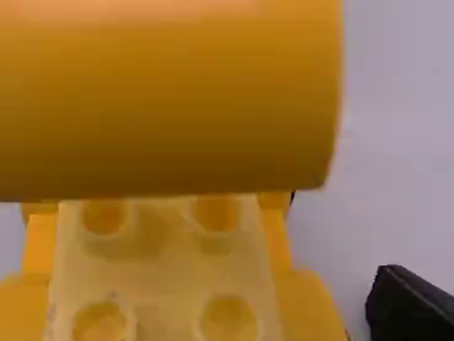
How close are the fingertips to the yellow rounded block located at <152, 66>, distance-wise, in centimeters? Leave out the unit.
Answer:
6.7
